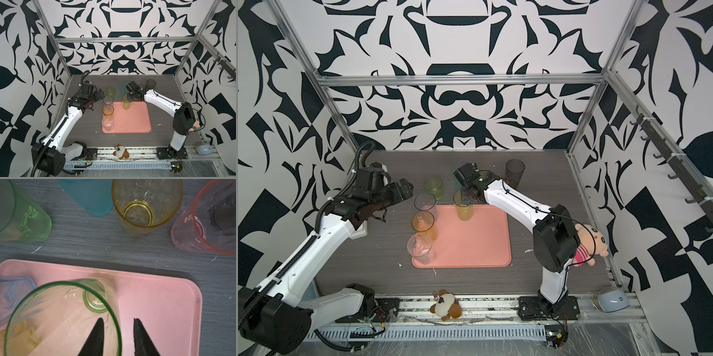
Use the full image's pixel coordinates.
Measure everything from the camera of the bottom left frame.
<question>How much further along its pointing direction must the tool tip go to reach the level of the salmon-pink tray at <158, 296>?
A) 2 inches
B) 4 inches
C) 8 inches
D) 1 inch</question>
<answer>B</answer>
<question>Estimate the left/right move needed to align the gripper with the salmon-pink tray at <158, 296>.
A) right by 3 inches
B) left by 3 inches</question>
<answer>A</answer>
